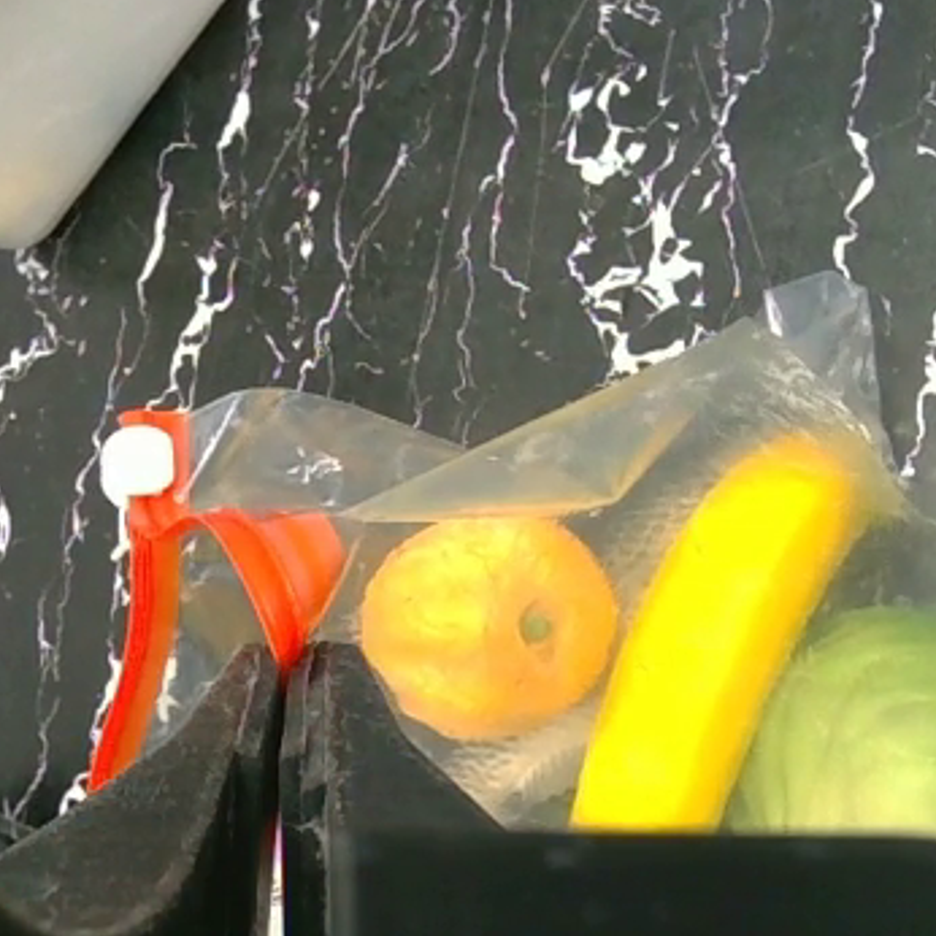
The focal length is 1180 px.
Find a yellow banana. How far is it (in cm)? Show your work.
Pixel: (777, 520)
Endpoints: (645, 599), (783, 667)
Apparent size = √((783 - 645)² + (667 - 599)²) = 154 px
Physical size ≈ 3.5 cm
Distance = focal length × physical size / apparent size = 1180 × 3.5 / 154 = 26.8 cm
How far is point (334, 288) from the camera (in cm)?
49.3
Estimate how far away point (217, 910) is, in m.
0.08
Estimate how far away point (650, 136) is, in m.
0.42
